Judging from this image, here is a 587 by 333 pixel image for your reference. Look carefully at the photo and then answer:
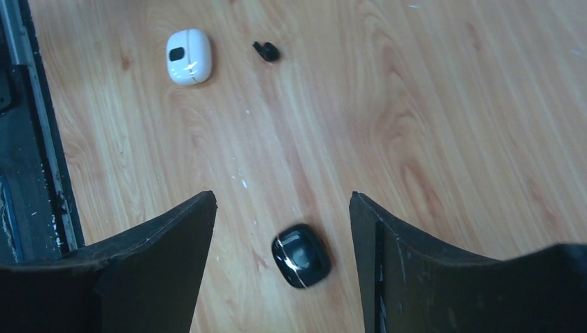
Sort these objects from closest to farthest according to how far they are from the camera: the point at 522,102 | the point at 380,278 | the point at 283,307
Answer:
the point at 380,278, the point at 522,102, the point at 283,307

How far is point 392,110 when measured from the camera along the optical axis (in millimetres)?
257

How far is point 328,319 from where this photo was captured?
0.266 meters

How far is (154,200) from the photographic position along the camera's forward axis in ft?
1.043

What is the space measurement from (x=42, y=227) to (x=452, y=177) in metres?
0.454

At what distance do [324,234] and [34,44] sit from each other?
0.434 metres

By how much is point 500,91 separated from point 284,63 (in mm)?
184

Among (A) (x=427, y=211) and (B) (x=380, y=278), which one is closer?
(B) (x=380, y=278)

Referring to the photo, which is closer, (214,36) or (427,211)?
(427,211)

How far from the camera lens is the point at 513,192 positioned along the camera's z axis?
0.231 meters

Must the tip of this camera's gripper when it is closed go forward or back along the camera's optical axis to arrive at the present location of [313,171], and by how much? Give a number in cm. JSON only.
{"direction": "forward", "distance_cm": 12.4}

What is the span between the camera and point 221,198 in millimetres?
297

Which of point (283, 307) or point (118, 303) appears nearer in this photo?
point (118, 303)

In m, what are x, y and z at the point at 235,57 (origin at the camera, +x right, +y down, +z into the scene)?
(-0.056, -0.108, 0.298)

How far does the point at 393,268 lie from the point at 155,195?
291mm

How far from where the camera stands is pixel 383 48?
261mm

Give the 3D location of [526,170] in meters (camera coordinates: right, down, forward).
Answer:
(0.184, 0.004, 0.230)

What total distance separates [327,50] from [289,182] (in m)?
0.126

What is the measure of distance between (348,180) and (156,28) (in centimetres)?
26.5

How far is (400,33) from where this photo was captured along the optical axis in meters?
0.257

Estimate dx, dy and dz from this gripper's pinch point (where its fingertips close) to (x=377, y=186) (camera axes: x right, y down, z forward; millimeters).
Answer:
(82, 1, 109)

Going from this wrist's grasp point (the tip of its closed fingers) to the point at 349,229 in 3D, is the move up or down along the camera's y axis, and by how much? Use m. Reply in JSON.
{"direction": "down", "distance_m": 0.039}

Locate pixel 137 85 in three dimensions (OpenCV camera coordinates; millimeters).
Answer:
(-170, -88, 328)

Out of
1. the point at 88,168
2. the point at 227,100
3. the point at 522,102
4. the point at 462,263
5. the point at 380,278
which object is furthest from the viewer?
the point at 88,168

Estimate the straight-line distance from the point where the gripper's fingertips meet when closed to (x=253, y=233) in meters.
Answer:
0.149

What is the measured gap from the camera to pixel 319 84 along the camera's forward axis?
27.5 centimetres

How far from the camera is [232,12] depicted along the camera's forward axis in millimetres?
300
